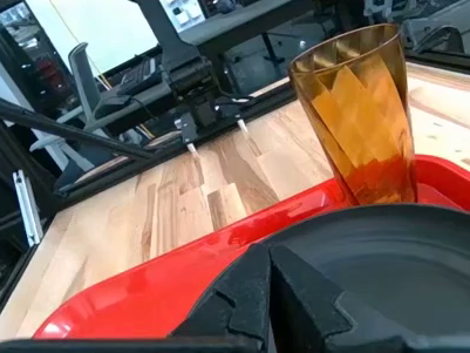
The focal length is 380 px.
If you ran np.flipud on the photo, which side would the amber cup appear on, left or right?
Right
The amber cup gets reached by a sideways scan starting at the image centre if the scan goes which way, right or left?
Right
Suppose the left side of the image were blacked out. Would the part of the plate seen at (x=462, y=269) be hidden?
No
